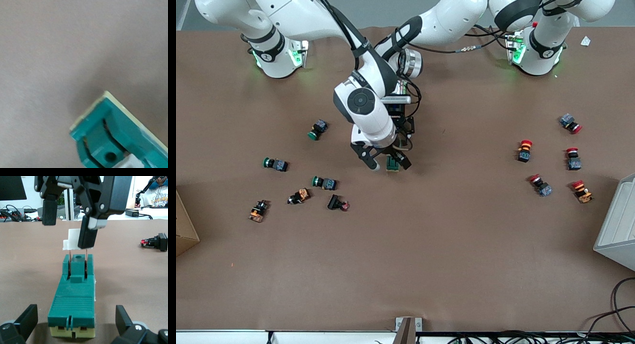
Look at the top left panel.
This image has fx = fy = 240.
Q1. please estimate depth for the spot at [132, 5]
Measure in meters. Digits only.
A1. 0.18

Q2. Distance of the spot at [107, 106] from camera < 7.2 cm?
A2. No.

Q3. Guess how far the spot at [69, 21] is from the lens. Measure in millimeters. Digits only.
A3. 193

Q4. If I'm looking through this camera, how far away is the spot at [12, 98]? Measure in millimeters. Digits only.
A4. 217

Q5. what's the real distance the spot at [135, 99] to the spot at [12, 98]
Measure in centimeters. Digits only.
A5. 11

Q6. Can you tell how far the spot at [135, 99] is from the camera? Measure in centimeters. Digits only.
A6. 20

